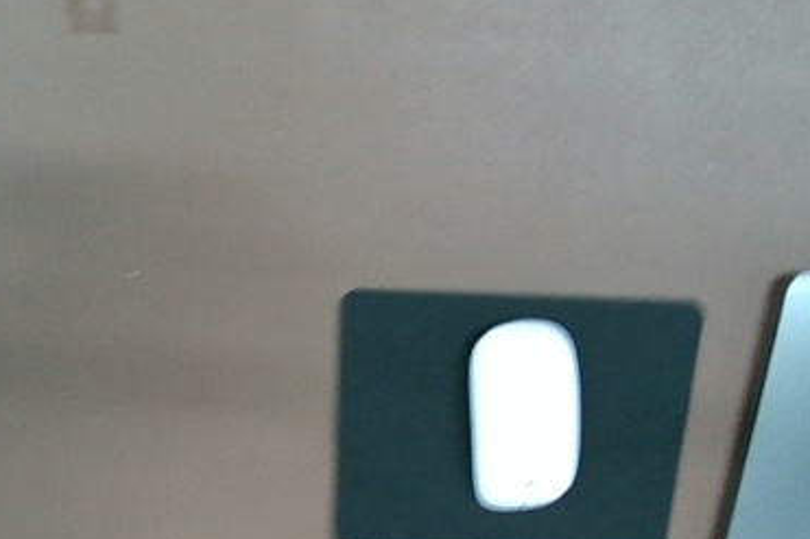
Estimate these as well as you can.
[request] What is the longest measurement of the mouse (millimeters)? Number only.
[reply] 110
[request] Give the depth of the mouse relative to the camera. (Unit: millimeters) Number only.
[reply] 470
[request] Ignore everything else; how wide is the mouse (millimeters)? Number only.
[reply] 62
